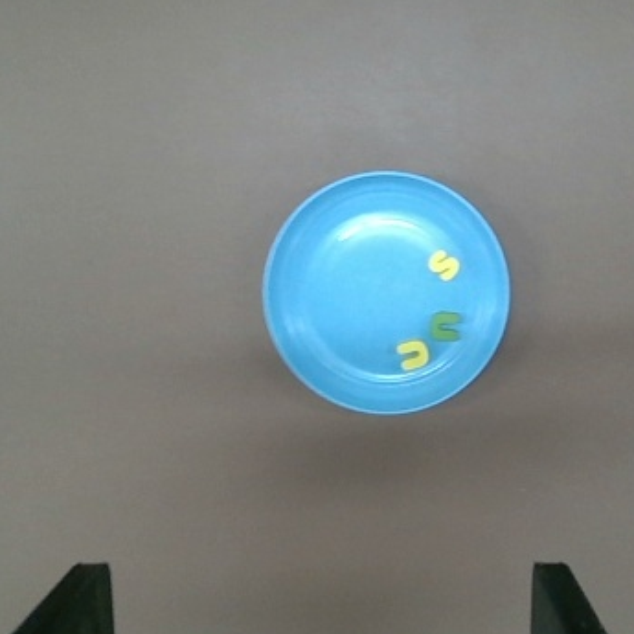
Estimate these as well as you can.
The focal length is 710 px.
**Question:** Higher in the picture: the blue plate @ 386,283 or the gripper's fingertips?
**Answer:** The blue plate @ 386,283 is higher in the picture.

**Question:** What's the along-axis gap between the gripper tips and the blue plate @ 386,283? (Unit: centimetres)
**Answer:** Still 43.2 centimetres.

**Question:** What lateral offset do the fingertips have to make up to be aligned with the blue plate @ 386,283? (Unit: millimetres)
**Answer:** It comes to 24 millimetres to the right.

